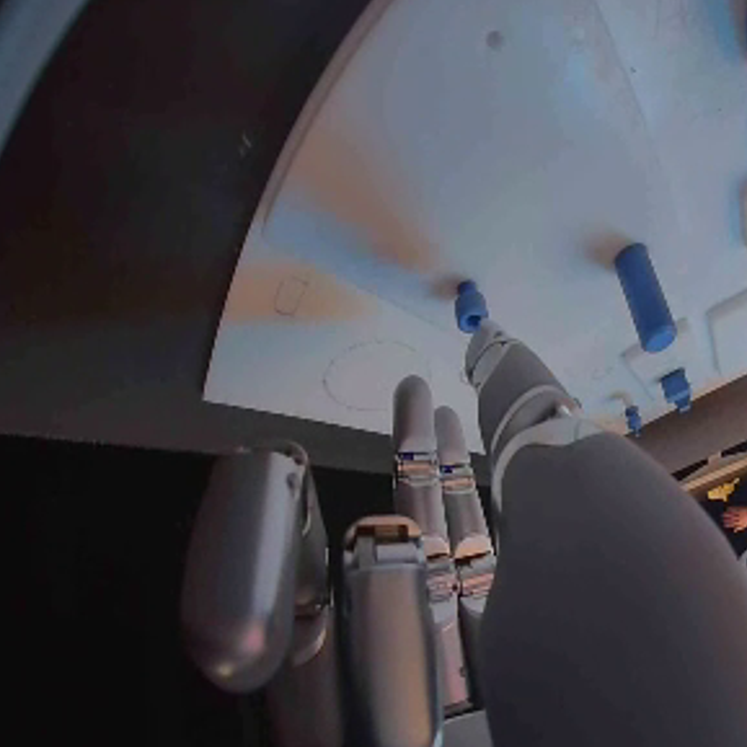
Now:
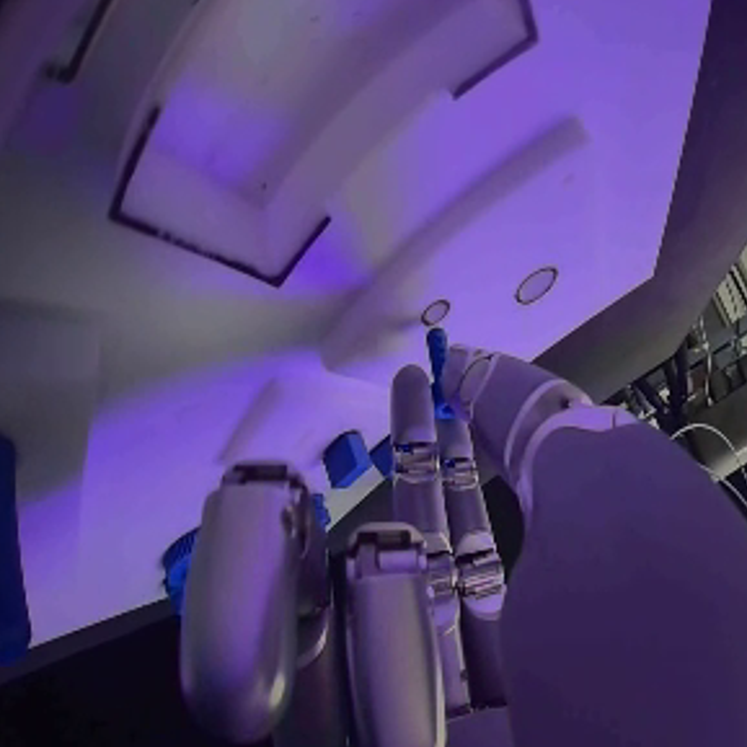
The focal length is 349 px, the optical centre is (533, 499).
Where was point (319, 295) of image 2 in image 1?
[733, 287]
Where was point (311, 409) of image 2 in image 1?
[683, 345]
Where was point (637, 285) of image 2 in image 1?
out of view
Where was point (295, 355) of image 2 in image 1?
[704, 310]
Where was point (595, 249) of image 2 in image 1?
out of view
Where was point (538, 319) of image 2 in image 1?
out of view
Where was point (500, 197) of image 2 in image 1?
out of view
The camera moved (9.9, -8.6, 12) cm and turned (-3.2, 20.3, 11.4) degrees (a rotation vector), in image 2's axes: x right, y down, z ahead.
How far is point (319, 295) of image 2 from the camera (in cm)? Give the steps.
Same point in image 1: (733, 287)
Lens distortion: too large to triangulate
Estimated depth: about 8.9 cm
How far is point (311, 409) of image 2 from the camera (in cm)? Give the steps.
Same point in image 1: (683, 345)
Lens distortion: too large to triangulate
Estimated depth: about 13.1 cm
